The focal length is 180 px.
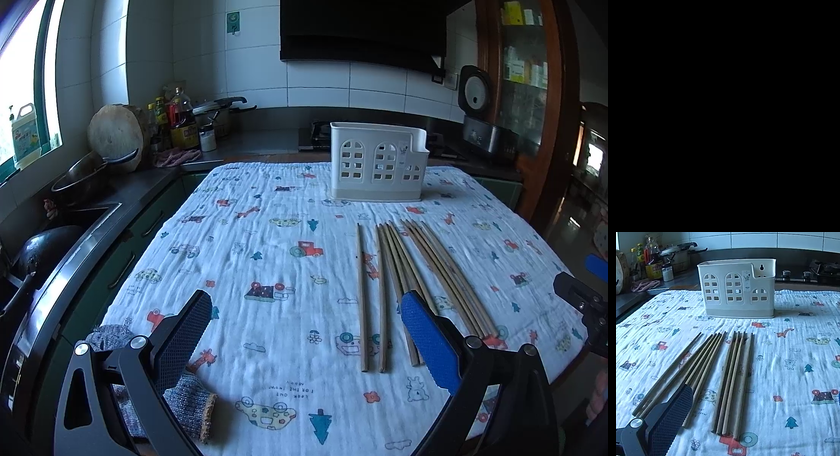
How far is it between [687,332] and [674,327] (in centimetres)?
5.1

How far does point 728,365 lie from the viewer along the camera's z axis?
0.313 metres

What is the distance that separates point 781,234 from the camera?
1027 millimetres

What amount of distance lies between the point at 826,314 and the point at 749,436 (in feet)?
1.286

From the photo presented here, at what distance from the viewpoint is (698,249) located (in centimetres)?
115.3

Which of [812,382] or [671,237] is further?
[671,237]

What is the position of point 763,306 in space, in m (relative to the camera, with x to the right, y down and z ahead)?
(0.088, -0.092, 0.434)

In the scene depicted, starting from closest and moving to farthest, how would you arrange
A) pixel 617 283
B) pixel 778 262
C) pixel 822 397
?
1. pixel 822 397
2. pixel 617 283
3. pixel 778 262

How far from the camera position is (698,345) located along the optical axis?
0.381m

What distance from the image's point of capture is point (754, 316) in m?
0.453

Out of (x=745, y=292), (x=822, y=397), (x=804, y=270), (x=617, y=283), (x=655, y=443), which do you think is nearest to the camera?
(x=655, y=443)

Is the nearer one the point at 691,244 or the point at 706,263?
the point at 706,263

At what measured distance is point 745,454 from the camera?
18.1 centimetres

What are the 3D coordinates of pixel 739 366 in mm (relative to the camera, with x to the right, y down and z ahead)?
(20, 39, 308)

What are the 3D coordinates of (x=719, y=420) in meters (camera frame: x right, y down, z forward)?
(-0.014, 0.100, 0.222)

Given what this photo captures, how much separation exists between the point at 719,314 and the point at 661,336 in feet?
0.537

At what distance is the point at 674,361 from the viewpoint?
33.7 centimetres

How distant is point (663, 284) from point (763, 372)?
887mm

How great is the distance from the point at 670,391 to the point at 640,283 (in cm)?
85.7

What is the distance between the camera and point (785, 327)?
15.89 inches

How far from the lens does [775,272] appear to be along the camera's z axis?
0.408 metres

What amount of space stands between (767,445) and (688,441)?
9.8 cm

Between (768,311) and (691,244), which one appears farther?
(691,244)
